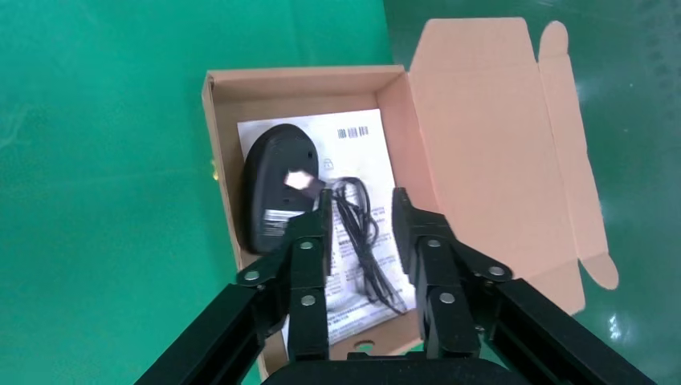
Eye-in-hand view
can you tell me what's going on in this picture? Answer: a black gripper is reaching over an open cardboard box on a green surface, with a black computer mouse, its bundled cable and a printed white paper inside.
what depth is the box lid located at (482, 144) at
Roughly is fine. Answer: ~0.33 metres.
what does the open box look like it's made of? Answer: brown cardboard
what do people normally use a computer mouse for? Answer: it's used to move the pointer and click on things on a computer.
